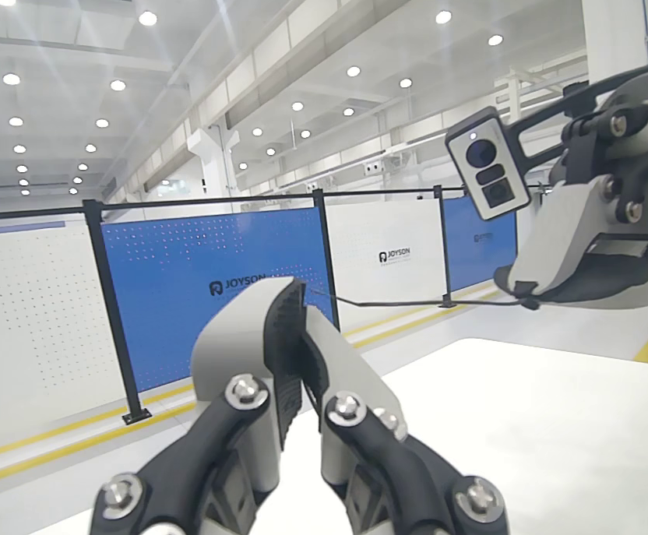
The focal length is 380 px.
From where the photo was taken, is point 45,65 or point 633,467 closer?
point 633,467

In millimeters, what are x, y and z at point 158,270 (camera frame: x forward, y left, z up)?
(1983, 904, -12)

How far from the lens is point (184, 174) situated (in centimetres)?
620.4

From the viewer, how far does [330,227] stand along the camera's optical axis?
9.004 feet

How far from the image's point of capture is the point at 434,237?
3.362 meters

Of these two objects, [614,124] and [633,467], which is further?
[633,467]

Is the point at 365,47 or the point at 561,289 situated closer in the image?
the point at 561,289

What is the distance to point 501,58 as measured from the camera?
4.989 meters

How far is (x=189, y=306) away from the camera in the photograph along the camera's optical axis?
207.8 cm

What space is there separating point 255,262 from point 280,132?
14.975 feet

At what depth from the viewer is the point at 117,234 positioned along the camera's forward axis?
1.870 meters

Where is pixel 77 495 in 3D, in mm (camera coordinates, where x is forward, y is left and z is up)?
(1221, 927, -854)

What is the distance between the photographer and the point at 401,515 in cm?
6.3

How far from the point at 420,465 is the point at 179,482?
4.8cm

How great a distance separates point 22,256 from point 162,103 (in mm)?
4683

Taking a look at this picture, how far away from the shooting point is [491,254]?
3790mm

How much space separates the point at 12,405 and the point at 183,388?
84.9cm
